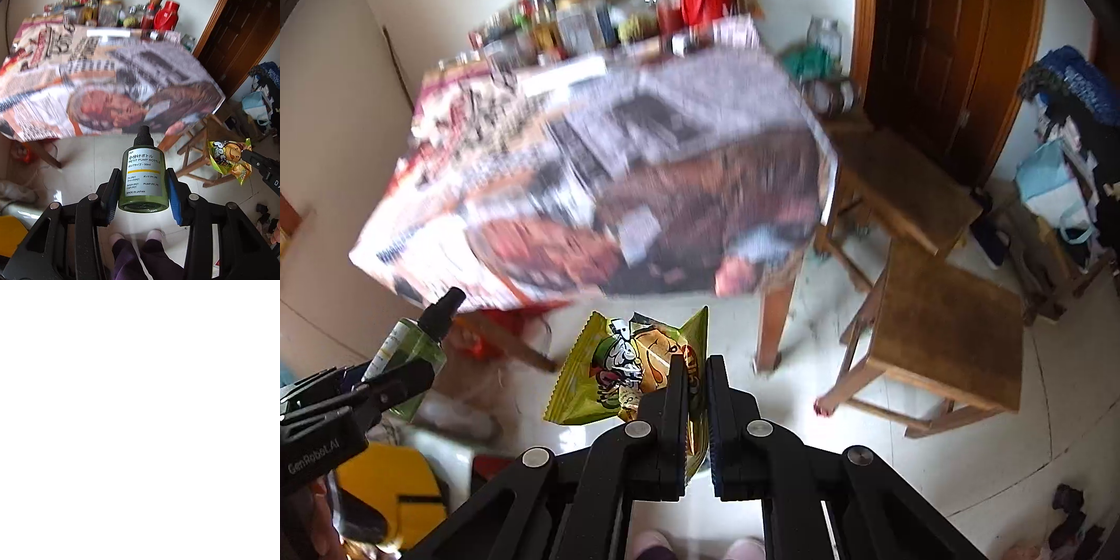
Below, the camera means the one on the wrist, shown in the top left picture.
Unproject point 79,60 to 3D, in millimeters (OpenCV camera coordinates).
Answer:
(-161, -209, 275)

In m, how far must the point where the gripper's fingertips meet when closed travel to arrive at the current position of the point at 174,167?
0.910

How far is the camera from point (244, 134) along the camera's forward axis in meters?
1.245

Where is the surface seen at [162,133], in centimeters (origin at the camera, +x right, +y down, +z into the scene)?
(7.7, -2.3, 45.6)

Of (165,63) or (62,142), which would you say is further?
(62,142)

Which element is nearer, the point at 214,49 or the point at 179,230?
the point at 179,230

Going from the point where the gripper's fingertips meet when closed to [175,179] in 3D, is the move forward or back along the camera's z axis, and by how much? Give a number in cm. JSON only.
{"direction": "back", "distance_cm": 3.4}

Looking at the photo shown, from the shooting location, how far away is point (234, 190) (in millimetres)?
982

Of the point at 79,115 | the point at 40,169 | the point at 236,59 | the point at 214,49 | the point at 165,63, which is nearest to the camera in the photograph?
the point at 79,115

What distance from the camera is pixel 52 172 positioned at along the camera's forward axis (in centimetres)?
77.9

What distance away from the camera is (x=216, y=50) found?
128.8 centimetres

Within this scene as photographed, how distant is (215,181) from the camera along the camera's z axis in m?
0.805

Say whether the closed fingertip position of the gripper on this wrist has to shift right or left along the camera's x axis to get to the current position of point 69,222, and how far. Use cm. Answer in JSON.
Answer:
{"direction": "left", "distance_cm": 4.8}

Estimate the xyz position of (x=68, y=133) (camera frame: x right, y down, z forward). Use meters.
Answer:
(-0.221, -0.020, 0.367)

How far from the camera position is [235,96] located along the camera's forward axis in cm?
137.4

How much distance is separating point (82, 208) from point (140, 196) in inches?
1.58

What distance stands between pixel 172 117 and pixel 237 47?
165.7cm

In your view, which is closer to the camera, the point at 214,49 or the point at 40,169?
the point at 40,169

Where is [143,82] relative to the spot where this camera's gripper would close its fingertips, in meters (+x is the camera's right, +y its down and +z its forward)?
(0.003, -0.157, 0.134)

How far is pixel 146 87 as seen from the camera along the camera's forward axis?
0.261m

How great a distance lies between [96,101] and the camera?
27.1cm

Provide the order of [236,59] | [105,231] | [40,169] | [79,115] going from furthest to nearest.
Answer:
[236,59] → [40,169] → [105,231] → [79,115]

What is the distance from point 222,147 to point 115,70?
267mm

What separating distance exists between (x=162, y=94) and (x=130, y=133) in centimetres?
18.3

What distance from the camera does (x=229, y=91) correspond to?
138.4 centimetres

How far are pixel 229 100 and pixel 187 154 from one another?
1289mm
